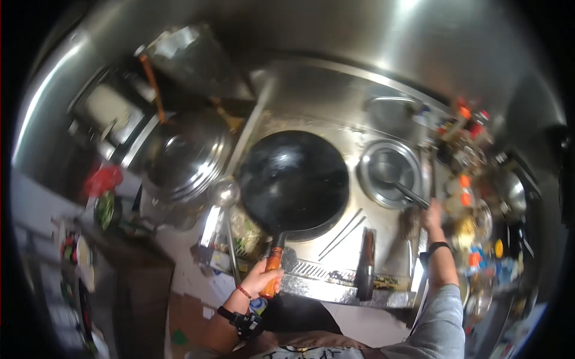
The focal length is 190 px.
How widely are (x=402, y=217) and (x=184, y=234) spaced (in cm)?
152.2

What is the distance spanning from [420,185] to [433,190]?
0.232 feet

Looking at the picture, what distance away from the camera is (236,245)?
64.4 cm

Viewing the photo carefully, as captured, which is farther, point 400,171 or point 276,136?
point 400,171

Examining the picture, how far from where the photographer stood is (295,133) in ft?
2.19

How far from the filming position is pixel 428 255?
0.38 meters

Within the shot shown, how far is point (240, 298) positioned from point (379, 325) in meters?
0.89

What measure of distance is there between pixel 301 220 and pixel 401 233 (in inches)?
16.80

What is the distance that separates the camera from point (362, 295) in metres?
0.52

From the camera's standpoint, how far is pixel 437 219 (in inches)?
16.73

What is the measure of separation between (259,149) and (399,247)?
0.67 meters

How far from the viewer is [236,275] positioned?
53.4 cm

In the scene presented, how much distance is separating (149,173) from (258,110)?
680 mm

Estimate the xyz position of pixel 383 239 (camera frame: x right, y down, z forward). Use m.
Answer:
(0.349, 0.219, 0.618)

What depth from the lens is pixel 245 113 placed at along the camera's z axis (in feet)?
3.45

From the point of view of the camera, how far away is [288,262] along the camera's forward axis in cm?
60.8

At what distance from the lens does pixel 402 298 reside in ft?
1.67

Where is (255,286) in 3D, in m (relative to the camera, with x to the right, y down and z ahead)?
(-0.089, 0.250, 0.388)

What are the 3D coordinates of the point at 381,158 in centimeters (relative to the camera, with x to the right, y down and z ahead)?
(40.1, -10.4, 75.2)
